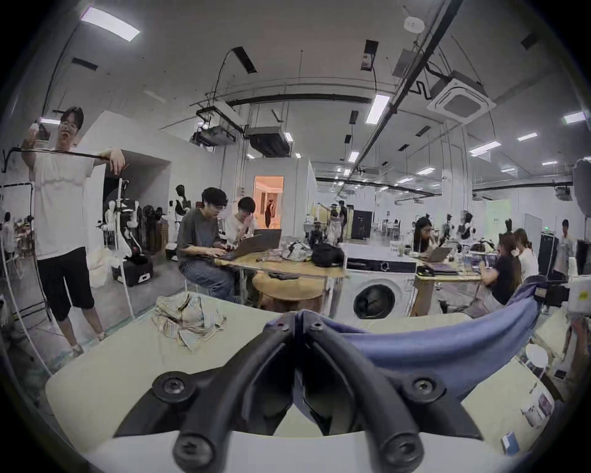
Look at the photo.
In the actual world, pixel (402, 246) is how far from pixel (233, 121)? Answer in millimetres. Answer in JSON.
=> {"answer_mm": 4560}
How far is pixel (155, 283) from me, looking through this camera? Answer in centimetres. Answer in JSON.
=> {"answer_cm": 205.7}
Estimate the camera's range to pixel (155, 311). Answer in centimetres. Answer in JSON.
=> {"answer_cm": 61.8}
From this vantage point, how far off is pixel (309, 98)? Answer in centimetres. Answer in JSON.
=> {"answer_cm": 297.8}
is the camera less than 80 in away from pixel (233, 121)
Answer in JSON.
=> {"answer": false}
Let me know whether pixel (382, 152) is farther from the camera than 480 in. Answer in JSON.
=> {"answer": false}
